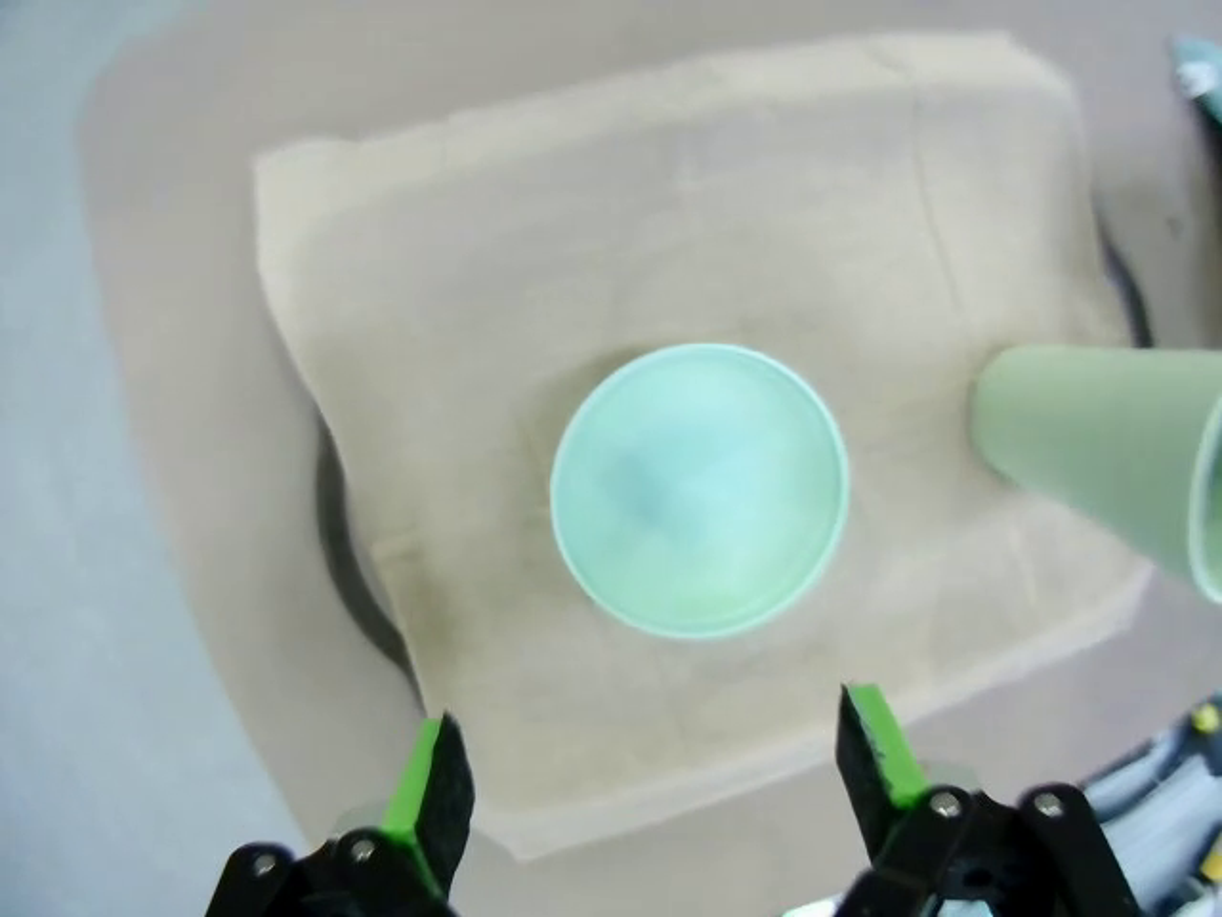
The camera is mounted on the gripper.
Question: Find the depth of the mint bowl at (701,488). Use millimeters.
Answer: 296

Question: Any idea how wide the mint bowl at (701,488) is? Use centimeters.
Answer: 11.8

